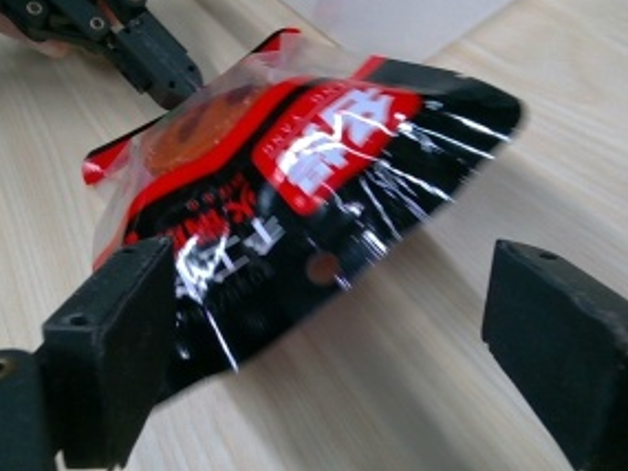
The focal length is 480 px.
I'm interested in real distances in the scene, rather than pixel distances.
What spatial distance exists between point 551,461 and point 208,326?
8.9cm

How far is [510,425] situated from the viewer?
126 mm

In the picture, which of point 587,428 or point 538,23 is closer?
point 587,428

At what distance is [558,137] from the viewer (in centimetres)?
16.5

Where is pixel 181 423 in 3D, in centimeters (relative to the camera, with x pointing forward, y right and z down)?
(14.5, -4.1, 5.8)

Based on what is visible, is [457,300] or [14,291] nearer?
[457,300]

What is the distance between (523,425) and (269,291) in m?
0.07

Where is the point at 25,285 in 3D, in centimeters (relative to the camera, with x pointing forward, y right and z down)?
(19.0, -11.9, 2.1)

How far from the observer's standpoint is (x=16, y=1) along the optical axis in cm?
17.3

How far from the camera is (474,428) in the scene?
127 millimetres

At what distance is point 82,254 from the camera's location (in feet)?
0.63

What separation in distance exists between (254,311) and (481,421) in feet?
0.22

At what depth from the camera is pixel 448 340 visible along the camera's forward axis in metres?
0.14

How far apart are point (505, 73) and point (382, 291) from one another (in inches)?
3.91

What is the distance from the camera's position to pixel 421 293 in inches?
5.86

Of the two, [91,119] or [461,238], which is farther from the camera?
[91,119]

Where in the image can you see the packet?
(314,174)

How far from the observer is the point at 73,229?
199mm
